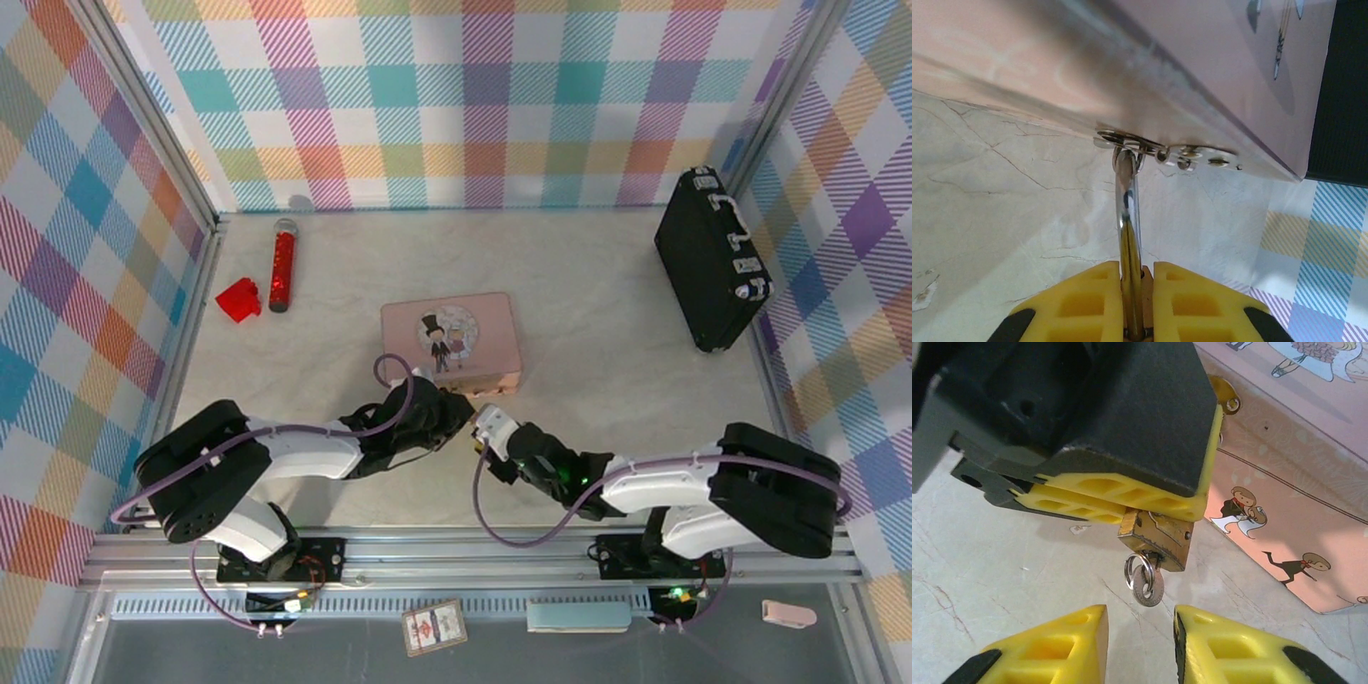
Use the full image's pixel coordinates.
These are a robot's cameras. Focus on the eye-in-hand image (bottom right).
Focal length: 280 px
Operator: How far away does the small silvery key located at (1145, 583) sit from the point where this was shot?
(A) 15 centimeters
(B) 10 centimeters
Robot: (B)
